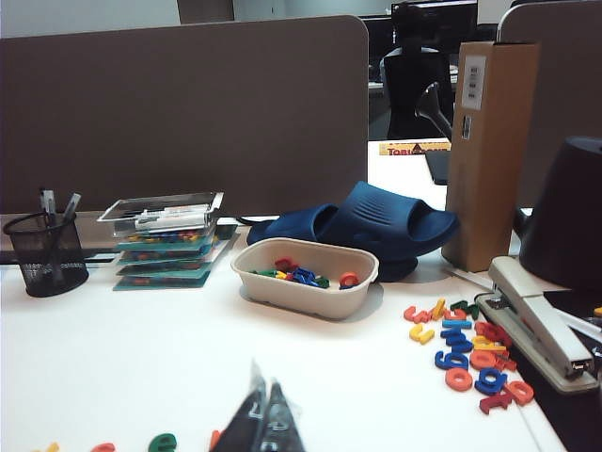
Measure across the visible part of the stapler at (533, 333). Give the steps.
Real size ≈ 5.1 cm
Edge pixels: (518, 347), (557, 312)
Apparent size = sqrt((557 - 518)^2 + (347 - 312)^2) = 52 px
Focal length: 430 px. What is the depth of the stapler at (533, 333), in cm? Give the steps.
Distance = focal length * real size / apparent size = 430 * 5.1 / 52 = 42.2 cm
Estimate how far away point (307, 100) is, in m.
0.703
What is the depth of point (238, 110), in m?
0.713
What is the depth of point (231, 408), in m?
0.394
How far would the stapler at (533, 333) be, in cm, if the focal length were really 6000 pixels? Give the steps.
Distance = focal length * real size / apparent size = 6000 * 5.1 / 52 = 588.5 cm
